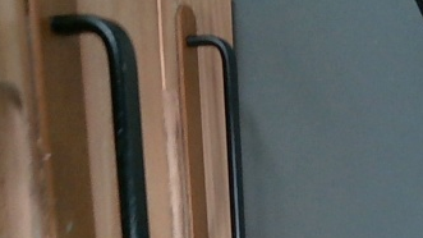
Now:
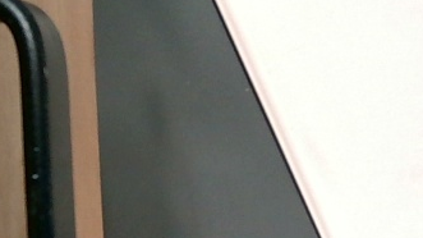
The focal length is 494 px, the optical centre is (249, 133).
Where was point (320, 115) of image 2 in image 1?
out of view
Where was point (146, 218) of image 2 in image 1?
[335, 164]
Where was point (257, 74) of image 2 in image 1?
out of view
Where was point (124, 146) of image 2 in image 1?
[316, 101]
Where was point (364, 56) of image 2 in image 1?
out of view
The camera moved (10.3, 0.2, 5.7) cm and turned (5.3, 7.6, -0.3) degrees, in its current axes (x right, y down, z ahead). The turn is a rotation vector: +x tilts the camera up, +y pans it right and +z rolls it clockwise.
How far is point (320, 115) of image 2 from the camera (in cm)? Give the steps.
Match in image 1: out of view, so can't triangulate
Estimated depth ~ 38.2 cm
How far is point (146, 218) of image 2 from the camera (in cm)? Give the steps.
Match in image 1: (335, 164)
Lens distortion: small
Corrected for the turn = (335, 164) rotated by (-5.3, -7.6, 0.3) degrees = (269, 210)
Shift in x = 269 - 146 = 123 px
Pixels from centre = 269 - 249 = 20 px
Depth = (focal length * move right - pixels from centre * move ahead) / shift = (494 * 10.3 - 20 * 5.7) / 123 = (5088.2 - 114) / 123 = 4974.2 / 123 = 40.4 cm
